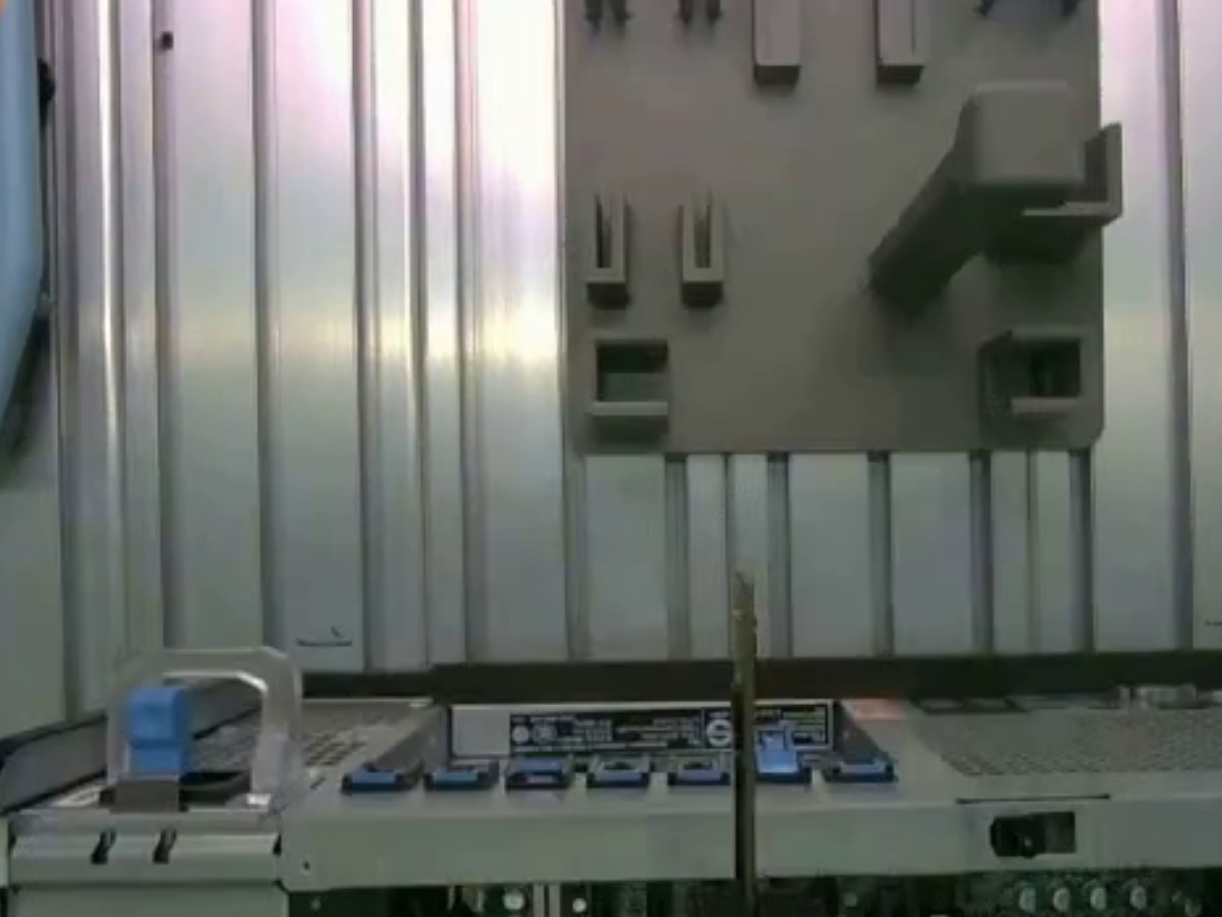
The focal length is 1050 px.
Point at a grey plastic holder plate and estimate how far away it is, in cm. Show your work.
Location: (755, 140)
Opposite edges: (565, 173), (1119, 168)
Span in the image = sqrt((1119 - 565)^2 + (173 - 168)^2) = 554 px
Real span: about 20.4 cm
Depth = focal length * real span / span in the image = 1050 * 20.4 / 554 = 38.7 cm
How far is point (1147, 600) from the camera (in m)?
0.407
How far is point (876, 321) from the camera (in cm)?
40.2
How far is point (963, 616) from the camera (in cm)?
40.7
